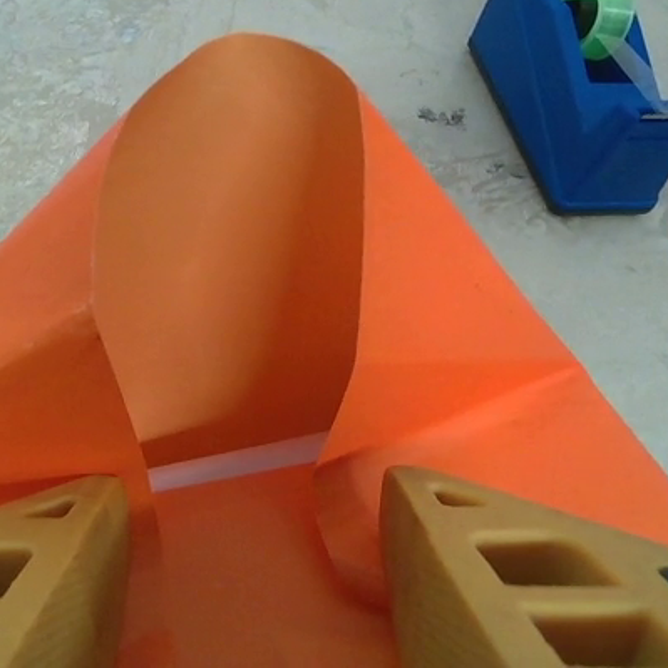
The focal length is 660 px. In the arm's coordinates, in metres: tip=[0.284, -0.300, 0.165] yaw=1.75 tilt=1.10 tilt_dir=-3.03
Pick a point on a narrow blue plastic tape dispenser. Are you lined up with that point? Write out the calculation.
Narrow blue plastic tape dispenser: pixel (560, 99)
Spot straight below the gripper: (186, 636)
Error right in the picture ≈ 0.179 m
Error up in the picture ≈ 0.248 m
Picture right, in the arm's axes = (cos(yaw), sin(yaw)) = (cos(1.75), sin(1.75)) = (-0.178, 0.984)
Picture up, in the arm's axes = (-sin(yaw), cos(yaw)) = (-0.984, -0.178)
Move = error right × picture right + error up × picture up = 0.179 × (-0.178, 0.984) + 0.248 × (-0.984, -0.178) = (-0.276, 0.132) m
New position = tip + move = (0.284, -0.300) + (-0.276, 0.132) = (0.008, -0.168) m
Distance to move = √((-0.276)² + 0.132²) = 0.306 m
Lined up (within 0.02 m)? 0.306 ≥ 0.02, so no
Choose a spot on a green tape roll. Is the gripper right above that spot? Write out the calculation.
Green tape roll: pixel (601, 7)
Spot straight below the gripper: (186, 636)
Error right in the picture ≈ 0.197 m
Error up in the picture ≈ 0.286 m
Picture right, in the arm's axes = (cos(yaw), sin(yaw)) = (cos(1.75), sin(1.75)) = (-0.178, 0.984)
Picture up, in the arm's axes = (-sin(yaw), cos(yaw)) = (-0.984, -0.178)
Move = error right × picture right + error up × picture up = 0.197 × (-0.178, 0.984) + 0.286 × (-0.984, -0.178) = (-0.316, 0.143) m
New position = tip + move = (0.284, -0.300) + (-0.316, 0.143) = (-0.032, -0.157) m
Distance to move = √((-0.316)² + 0.143²) = 0.347 m
Lined up (within 0.02 m)? 0.347 ≥ 0.02, so no
